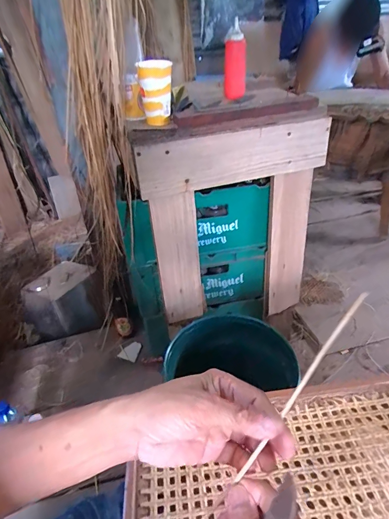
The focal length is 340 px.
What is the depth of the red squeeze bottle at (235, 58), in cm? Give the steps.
Endpoints: (236, 16), (235, 100)
Real size ≈ 22.0 cm
Size in the image = √((236 − 235)² + (100 − 16)²) = 84 px
Depth = focal length × real size ÷ size in the image = 340 × 22.0 ÷ 84 = 89.0 cm
